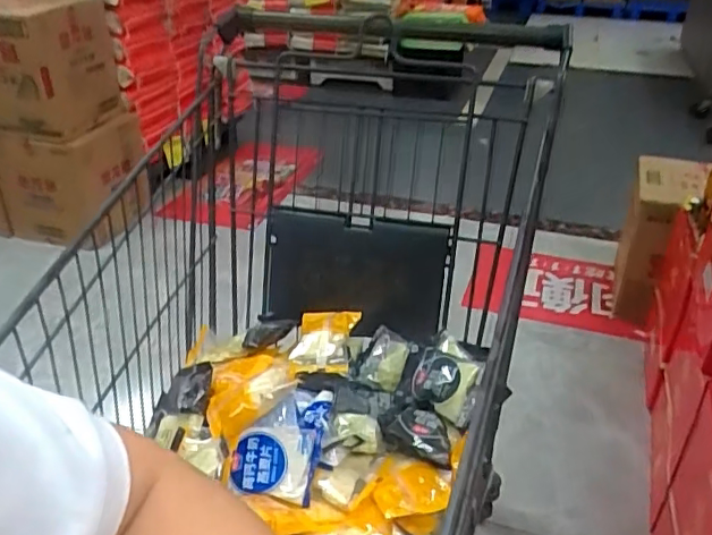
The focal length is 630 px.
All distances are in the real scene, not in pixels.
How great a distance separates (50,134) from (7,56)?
0.23 m

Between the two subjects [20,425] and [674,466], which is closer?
[20,425]

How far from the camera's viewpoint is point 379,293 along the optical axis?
0.83 m

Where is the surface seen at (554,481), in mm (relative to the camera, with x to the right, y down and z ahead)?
(392, 421, 1246)

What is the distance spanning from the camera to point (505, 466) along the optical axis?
1.25 metres

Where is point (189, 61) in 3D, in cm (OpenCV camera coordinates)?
(-50.5, -62.5, 192.3)

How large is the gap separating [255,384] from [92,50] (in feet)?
4.20

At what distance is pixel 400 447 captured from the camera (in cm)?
65.8

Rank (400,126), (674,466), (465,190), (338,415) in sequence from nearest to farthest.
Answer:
(338,415) → (465,190) → (674,466) → (400,126)

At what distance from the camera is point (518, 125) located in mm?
743

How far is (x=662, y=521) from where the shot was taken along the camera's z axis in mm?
1084

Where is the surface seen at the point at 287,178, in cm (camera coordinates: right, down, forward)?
(-25.7, -33.3, 236.9)

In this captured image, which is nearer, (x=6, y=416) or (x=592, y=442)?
(x=6, y=416)

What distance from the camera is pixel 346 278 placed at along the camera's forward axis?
0.82 metres

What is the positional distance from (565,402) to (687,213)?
514 millimetres

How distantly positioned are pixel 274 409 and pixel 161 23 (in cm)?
143.7

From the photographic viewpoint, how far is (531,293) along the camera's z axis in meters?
1.77

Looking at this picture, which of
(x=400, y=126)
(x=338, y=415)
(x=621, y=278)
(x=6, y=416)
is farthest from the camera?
(x=400, y=126)

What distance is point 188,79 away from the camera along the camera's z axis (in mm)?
1987

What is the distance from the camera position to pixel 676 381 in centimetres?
126.2

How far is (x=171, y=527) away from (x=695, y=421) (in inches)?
41.18

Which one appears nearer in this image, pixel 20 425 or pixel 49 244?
pixel 20 425

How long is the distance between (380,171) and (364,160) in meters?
0.15
